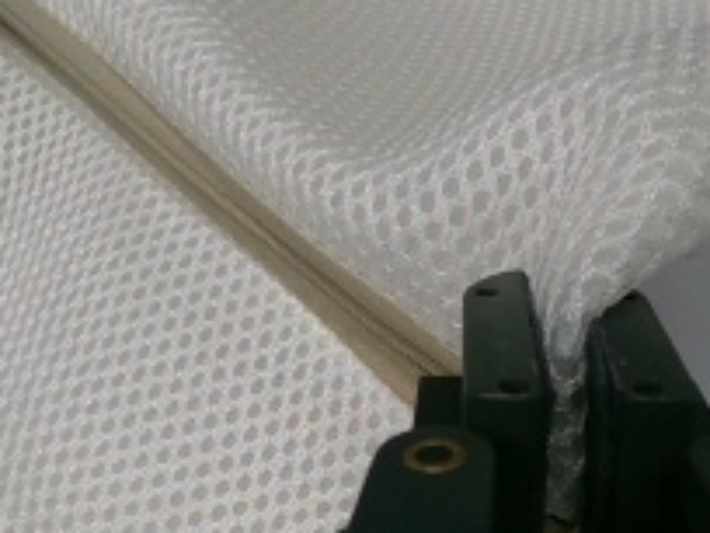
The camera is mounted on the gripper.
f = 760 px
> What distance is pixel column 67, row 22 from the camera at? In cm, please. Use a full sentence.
Pixel column 67, row 22 lies at roughly 18.8 cm from the camera.
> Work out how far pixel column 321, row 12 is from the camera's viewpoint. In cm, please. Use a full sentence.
The camera depth at pixel column 321, row 12 is 18.7 cm.
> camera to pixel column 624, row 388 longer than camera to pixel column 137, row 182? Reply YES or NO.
NO
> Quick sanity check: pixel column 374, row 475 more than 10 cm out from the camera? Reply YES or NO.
NO
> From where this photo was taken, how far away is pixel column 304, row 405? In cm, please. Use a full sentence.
Judging by eye, pixel column 304, row 405 is 12.3 cm from the camera.
